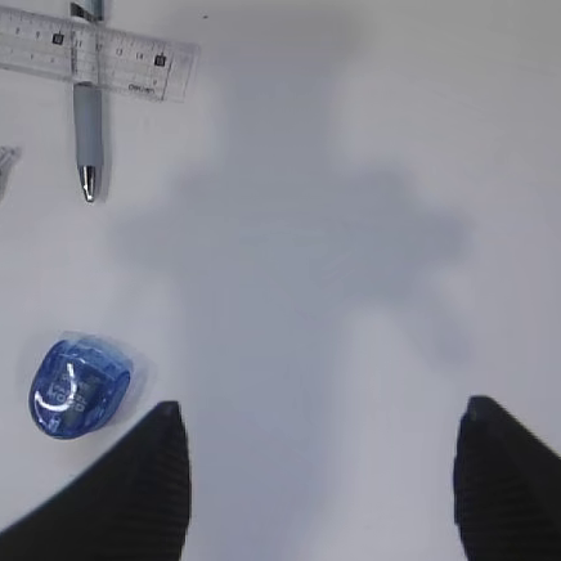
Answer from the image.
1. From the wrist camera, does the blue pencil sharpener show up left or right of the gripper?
Left
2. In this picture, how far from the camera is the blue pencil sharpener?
11.1 inches
